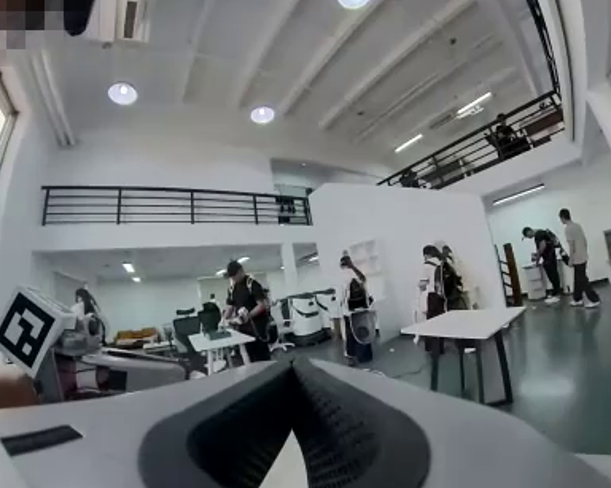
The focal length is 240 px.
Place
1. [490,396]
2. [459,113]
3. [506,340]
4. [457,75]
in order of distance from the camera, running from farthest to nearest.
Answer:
1. [459,113]
2. [457,75]
3. [506,340]
4. [490,396]

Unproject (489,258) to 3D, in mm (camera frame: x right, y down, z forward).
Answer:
(2564, 206, 2916)

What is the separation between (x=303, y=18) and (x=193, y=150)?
144.95 inches

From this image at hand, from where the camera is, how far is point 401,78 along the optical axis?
17.590ft

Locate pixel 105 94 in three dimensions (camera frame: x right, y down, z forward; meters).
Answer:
(-4.349, -3.285, 3.786)

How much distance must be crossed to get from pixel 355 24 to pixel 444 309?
549.6cm

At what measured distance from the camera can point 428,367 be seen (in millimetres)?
2448

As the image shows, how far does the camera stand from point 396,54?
15.085 ft

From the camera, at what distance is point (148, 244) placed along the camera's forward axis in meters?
3.99

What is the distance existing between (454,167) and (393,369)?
4.42m

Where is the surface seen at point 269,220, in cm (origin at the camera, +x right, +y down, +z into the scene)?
(-85.7, -57.2, 569.7)

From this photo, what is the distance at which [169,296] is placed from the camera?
7.53 m

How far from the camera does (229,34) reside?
3691 mm

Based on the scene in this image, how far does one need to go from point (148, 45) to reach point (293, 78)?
3.36m

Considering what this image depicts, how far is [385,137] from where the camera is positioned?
786.9 cm

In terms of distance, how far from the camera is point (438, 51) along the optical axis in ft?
14.71

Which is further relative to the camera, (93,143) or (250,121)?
(250,121)

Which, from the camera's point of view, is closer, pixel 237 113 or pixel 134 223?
pixel 134 223

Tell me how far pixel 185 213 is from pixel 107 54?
142.28 inches

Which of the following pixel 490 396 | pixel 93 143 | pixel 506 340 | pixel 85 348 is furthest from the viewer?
pixel 93 143

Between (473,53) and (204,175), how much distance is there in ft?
23.96

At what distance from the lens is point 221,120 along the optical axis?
5483 mm

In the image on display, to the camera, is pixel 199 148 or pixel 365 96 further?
pixel 365 96
